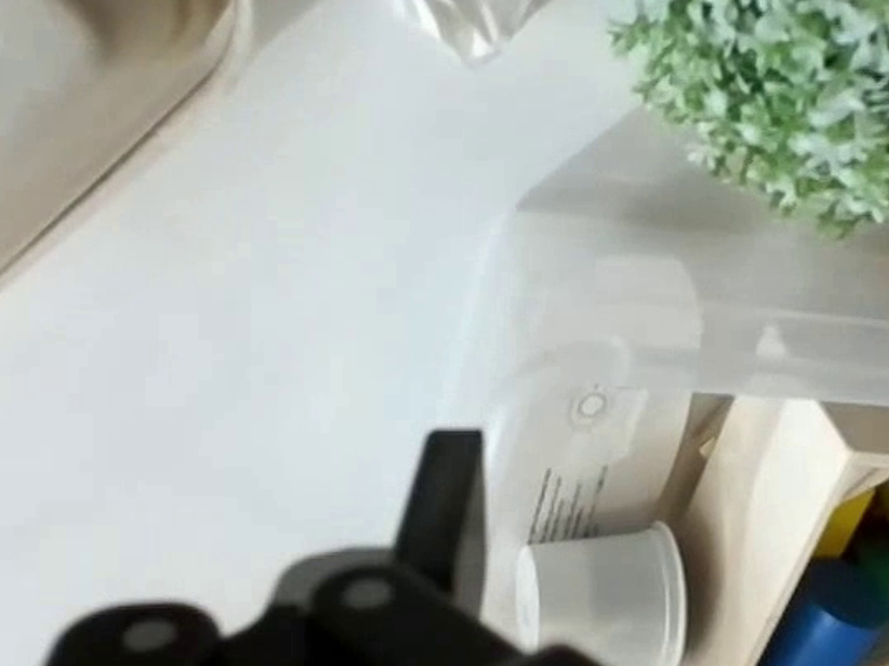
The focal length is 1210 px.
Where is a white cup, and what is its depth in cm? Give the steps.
Location: (602, 587)
Opposite edges: (516, 608), (685, 600)
Apparent size = √((685 − 516)² + (608 − 600)²) = 169 px
Actual size ≈ 5.3 cm
Depth = focal length × actual size / apparent size = 1210 × 5.3 / 169 = 37.9 cm
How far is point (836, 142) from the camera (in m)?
0.22
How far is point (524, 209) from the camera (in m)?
0.34
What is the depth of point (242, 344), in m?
0.34
